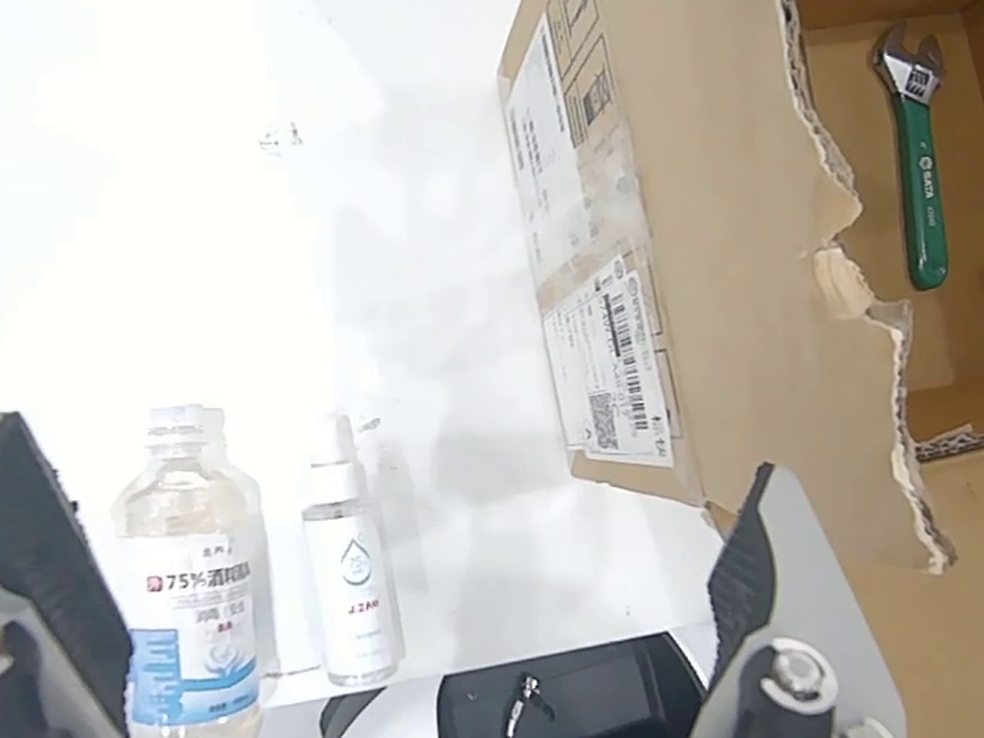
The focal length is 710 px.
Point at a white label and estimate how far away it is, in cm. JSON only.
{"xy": [184, 593], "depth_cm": 33.2}
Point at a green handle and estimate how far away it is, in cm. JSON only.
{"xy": [927, 244], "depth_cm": 39.3}
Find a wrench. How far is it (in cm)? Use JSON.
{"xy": [914, 77], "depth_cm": 39.1}
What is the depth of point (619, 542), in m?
0.408
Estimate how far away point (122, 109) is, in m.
0.386
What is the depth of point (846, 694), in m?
0.087
